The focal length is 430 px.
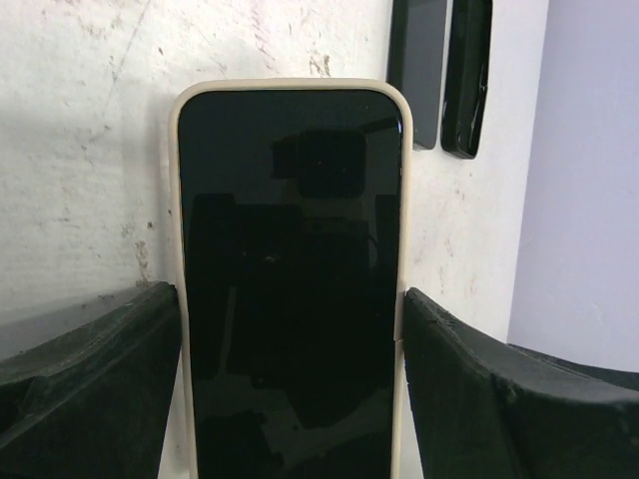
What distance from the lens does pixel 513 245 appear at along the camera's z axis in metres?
0.666

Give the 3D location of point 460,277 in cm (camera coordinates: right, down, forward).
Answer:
(14.5, 4.0, 44.9)

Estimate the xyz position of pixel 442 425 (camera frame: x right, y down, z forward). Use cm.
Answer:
(2.8, 4.2, 9.8)

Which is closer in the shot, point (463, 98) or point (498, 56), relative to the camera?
point (463, 98)

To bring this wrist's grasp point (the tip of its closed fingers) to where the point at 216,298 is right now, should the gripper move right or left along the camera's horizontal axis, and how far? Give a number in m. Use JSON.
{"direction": "left", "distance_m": 0.023}

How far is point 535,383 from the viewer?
6.8cm

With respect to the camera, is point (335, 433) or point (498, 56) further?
point (498, 56)

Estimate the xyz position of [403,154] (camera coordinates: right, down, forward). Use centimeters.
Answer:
(2.6, -2.6, 13.4)

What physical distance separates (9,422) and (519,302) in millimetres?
788

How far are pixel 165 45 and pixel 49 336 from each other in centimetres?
9.7

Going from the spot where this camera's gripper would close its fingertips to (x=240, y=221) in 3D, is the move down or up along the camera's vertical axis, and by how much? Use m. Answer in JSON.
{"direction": "up", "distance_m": 0.025}

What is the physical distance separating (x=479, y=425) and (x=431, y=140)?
0.268 metres

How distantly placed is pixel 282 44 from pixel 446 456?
0.545 feet

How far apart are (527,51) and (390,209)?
1.932ft

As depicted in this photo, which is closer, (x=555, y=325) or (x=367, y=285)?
(x=367, y=285)

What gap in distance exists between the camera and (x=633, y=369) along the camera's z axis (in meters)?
0.662

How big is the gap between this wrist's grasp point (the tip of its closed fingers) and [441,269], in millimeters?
273

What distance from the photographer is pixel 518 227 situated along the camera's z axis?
680 mm

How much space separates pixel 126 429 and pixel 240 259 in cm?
5.7

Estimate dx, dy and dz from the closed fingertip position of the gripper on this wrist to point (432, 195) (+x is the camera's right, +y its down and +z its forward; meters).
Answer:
(0.103, -0.055, 0.208)

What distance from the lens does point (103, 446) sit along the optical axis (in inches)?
3.42

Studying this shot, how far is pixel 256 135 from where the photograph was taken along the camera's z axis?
5.18 inches

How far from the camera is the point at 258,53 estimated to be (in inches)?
6.90

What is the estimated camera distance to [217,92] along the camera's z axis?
12.9 cm

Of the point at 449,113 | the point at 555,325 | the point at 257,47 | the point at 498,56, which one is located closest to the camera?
the point at 257,47

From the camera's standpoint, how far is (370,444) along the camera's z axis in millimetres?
150

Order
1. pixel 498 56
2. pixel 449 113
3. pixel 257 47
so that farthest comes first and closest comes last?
1. pixel 498 56
2. pixel 449 113
3. pixel 257 47
